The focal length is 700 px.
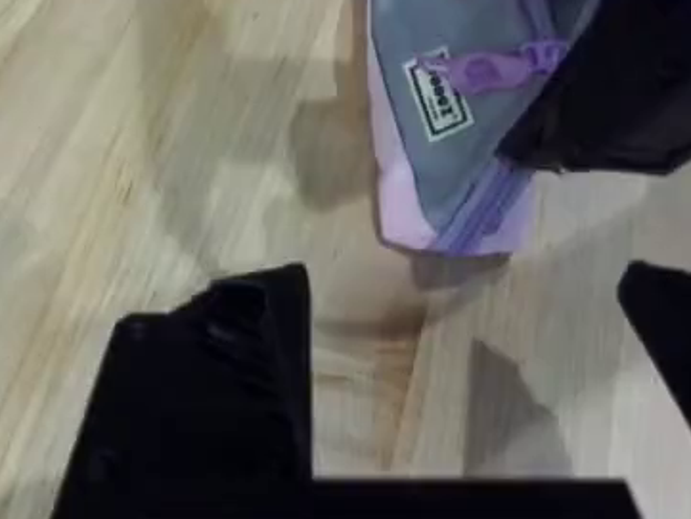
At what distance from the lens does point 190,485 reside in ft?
0.342

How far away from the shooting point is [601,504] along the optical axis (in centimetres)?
9.5

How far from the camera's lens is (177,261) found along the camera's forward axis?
0.305 m

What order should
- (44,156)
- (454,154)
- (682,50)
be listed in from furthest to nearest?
(44,156)
(454,154)
(682,50)

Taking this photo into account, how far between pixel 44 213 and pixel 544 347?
23.2 centimetres

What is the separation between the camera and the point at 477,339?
31.8 cm

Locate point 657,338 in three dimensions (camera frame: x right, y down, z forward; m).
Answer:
(0.070, 0.017, 0.162)

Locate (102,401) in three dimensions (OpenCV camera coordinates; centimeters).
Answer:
(-4.3, 2.5, 12.1)

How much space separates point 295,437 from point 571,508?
0.044 metres

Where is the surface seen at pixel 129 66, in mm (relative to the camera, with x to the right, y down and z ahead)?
(-107, -95, 335)

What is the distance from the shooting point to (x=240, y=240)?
12.35 inches

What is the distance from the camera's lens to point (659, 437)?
31.8 cm

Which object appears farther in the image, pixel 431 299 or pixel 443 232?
pixel 431 299

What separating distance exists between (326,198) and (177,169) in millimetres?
71

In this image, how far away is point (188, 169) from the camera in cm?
32.1

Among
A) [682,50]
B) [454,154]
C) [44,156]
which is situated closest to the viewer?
[682,50]

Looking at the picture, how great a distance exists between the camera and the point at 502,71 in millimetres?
273

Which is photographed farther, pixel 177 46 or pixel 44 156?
pixel 177 46

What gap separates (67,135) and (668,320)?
265mm

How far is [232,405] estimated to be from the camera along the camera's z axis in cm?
12.1

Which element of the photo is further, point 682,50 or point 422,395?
point 422,395

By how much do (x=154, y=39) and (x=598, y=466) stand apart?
0.288m

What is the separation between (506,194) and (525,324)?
0.236ft
